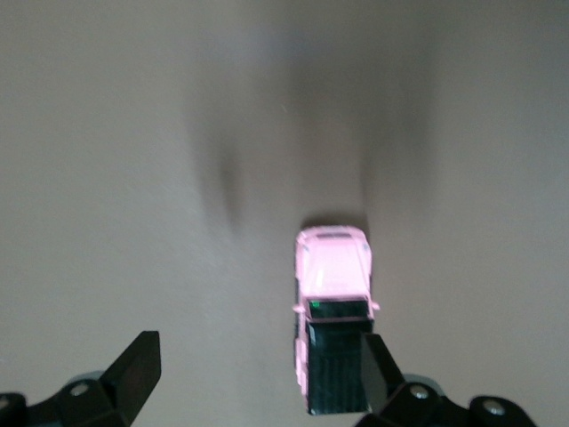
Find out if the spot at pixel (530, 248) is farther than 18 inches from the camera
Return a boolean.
False
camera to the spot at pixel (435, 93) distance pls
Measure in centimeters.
23.3
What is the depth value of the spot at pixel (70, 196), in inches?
9.6
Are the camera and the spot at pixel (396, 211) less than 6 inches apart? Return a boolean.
False
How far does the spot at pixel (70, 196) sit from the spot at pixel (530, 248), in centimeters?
34.3
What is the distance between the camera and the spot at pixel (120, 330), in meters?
0.267
